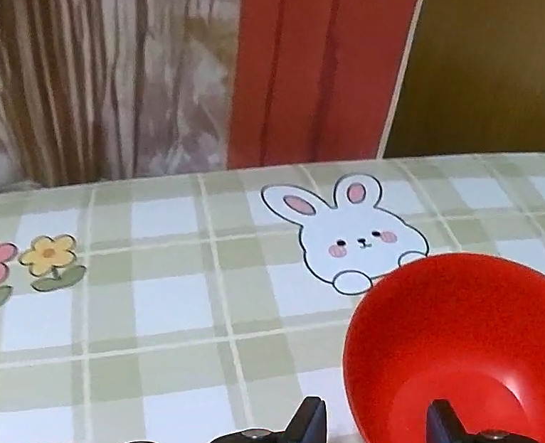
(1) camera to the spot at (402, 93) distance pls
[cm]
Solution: 32.2 cm
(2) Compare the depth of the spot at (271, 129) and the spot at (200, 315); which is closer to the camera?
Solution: The spot at (200, 315)
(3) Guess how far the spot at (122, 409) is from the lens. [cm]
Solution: 19.0 cm
